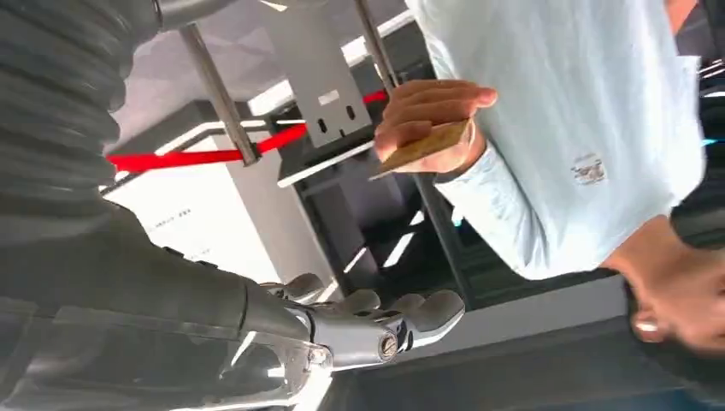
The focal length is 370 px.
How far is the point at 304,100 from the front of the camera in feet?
4.082

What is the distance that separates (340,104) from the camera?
123.2 cm

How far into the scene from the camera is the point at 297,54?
1253 mm

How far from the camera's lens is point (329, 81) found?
4.063 feet

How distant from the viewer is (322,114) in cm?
123.7
